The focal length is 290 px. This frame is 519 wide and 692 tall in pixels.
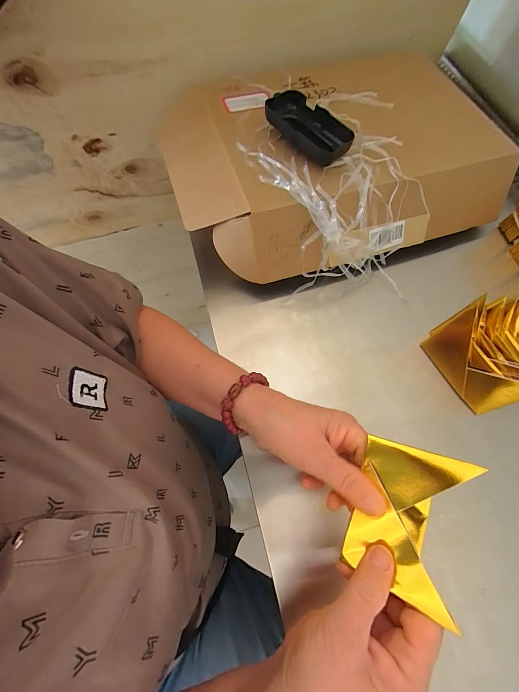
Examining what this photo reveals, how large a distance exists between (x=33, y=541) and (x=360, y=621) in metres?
0.193

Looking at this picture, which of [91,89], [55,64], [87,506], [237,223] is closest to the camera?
[87,506]

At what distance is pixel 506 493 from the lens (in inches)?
11.70

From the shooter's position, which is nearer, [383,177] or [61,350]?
[61,350]

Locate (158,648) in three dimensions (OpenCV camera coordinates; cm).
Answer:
(-7.2, 21.6, 20.6)

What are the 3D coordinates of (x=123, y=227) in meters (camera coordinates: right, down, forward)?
(-0.300, -0.262, 0.636)

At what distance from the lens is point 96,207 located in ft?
1.870

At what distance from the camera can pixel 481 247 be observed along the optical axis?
0.433 metres

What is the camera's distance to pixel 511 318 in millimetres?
321

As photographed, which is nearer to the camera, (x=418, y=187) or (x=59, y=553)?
(x=59, y=553)

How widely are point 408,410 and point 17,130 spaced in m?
0.645

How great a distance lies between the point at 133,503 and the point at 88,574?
4.2 cm

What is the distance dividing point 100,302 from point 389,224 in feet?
1.098

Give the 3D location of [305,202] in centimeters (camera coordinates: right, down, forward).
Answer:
(5.0, -15.8, 31.8)

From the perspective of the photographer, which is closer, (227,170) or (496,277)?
(227,170)

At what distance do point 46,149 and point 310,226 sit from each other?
436 millimetres

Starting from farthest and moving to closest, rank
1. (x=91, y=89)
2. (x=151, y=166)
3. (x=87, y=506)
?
(x=151, y=166) → (x=91, y=89) → (x=87, y=506)

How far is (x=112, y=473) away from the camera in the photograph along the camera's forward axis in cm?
18.7

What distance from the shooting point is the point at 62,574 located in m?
0.161

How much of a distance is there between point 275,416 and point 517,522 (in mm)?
272

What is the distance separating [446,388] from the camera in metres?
0.337

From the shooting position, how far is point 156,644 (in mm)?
204

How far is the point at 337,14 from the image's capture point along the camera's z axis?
511mm
